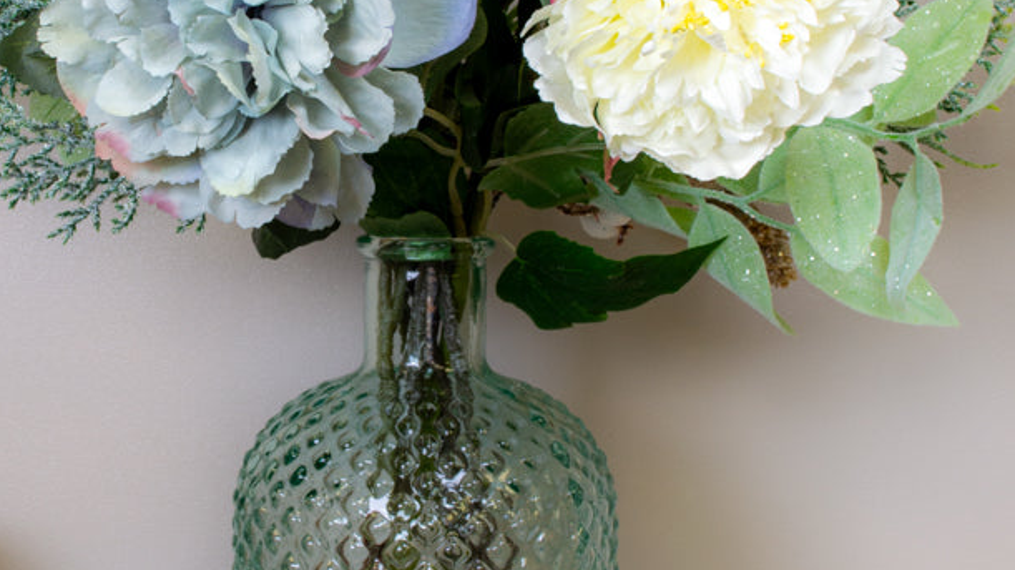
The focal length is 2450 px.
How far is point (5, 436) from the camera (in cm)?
98.2
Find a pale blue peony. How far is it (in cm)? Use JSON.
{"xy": [250, 12], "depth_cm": 71.0}
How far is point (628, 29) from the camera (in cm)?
70.9
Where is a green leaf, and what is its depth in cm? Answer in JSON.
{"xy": [588, 280], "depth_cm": 82.0}
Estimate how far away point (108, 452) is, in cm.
98.4
